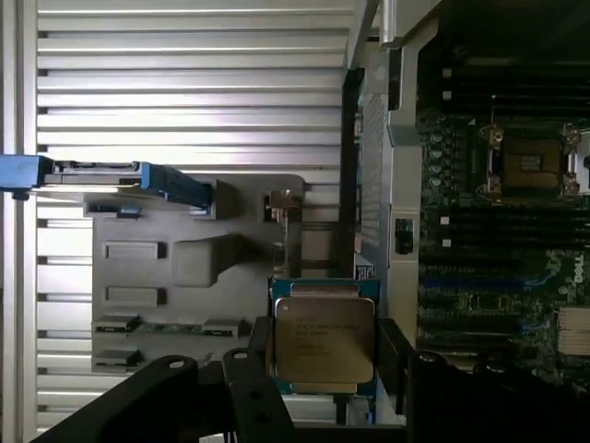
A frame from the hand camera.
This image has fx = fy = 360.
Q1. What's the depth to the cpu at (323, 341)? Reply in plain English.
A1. The cpu at (323, 341) appears at a camera distance of 14.4 cm.

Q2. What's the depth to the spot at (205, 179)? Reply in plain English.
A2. The spot at (205, 179) appears at a camera distance of 37.4 cm.

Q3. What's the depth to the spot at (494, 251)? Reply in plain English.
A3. The spot at (494, 251) appears at a camera distance of 34.8 cm.

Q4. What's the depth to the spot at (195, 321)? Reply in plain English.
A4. The spot at (195, 321) appears at a camera distance of 37.0 cm.

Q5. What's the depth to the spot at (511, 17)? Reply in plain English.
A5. The spot at (511, 17) appears at a camera distance of 27.2 cm.

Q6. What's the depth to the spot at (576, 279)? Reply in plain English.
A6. The spot at (576, 279) appears at a camera distance of 34.7 cm.

